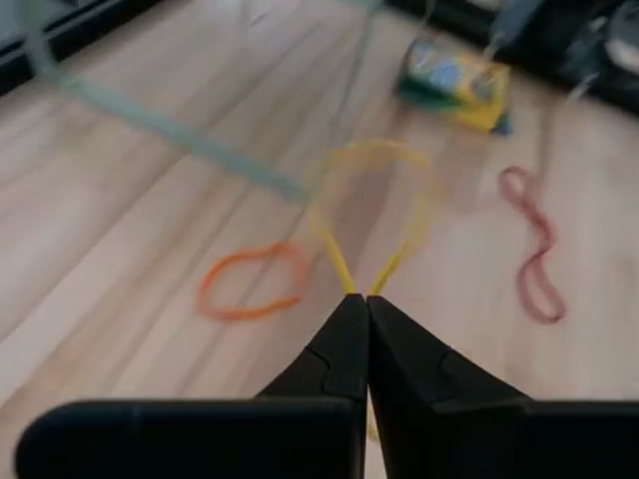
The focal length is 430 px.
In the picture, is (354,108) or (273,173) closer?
(273,173)

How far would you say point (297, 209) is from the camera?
0.300m

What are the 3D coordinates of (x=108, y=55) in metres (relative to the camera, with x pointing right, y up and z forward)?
(-0.172, 0.151, 0.354)

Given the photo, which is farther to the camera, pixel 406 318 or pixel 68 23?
pixel 68 23

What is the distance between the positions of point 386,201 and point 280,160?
0.281ft

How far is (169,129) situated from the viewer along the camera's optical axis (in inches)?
12.55

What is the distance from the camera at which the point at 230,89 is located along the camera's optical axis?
14.19 inches

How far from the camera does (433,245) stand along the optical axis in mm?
307

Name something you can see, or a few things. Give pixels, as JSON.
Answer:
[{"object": "yellow rubber band", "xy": [378, 212]}]

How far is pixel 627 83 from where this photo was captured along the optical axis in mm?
469

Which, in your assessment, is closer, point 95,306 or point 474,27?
point 95,306

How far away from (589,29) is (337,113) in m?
0.324

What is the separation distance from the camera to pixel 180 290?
248mm

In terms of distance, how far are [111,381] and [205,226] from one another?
0.346 feet

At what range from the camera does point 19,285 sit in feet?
0.758

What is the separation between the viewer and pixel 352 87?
399 millimetres

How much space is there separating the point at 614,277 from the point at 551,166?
11.7cm

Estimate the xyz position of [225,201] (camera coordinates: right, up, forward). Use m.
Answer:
(-0.063, 0.025, 0.292)
